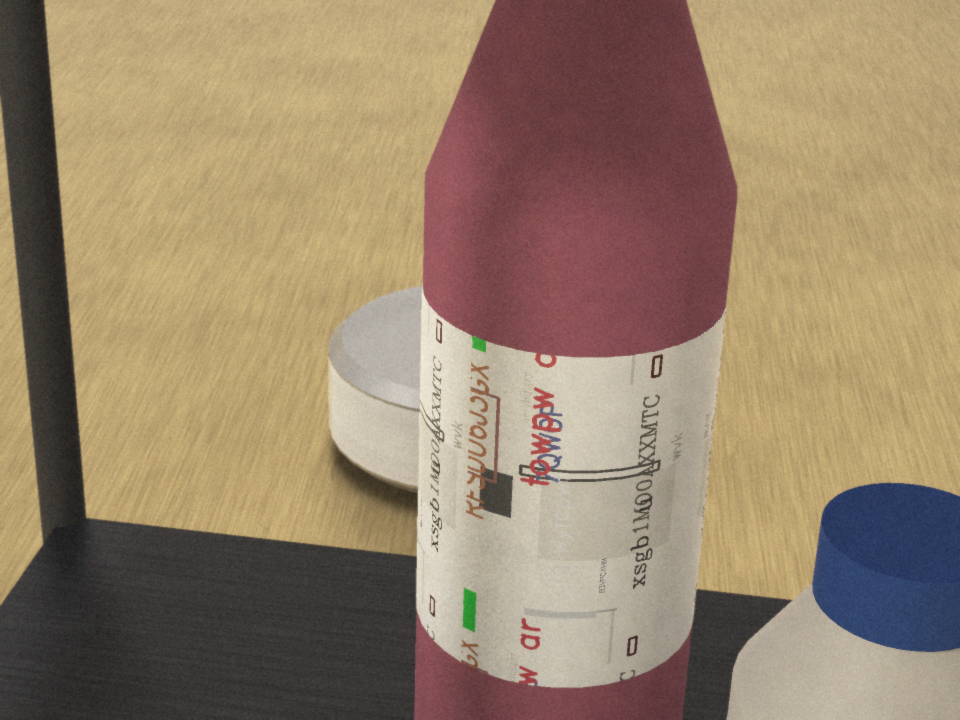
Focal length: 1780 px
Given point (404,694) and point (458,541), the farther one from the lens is point (404,694).
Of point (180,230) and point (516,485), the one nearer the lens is point (516,485).
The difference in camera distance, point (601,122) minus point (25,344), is -0.145 m.
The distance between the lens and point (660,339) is 0.327 m.
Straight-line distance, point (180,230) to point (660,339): 0.405 m.
